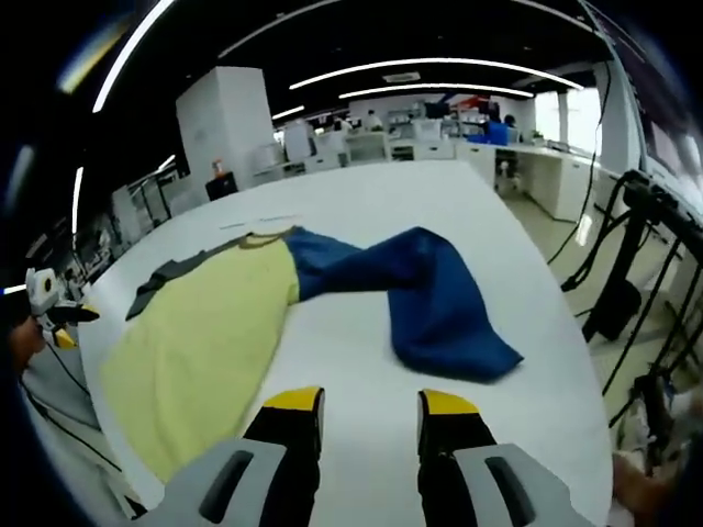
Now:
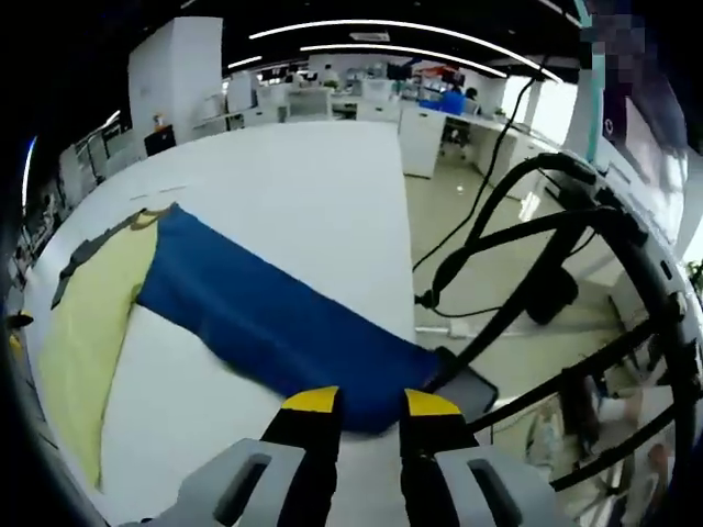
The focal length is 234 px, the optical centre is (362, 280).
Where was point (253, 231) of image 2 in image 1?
hidden
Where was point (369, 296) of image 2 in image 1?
[530, 284]
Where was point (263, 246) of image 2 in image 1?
hidden
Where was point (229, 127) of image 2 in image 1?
[289, 175]
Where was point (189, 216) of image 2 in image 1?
[321, 236]
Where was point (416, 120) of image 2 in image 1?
[470, 155]
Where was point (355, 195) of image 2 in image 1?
[477, 218]
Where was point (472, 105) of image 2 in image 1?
[514, 133]
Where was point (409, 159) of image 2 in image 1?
hidden
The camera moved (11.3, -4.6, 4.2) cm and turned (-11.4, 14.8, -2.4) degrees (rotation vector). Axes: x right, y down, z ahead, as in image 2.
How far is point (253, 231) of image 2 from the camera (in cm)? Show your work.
Same point in image 1: hidden, so can't triangulate
Depth by eye ≈ 25.1 cm
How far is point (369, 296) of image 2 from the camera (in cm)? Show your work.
Same point in image 1: (530, 284)
Lens distortion: too large to triangulate
Depth by eye ≈ 19.2 cm
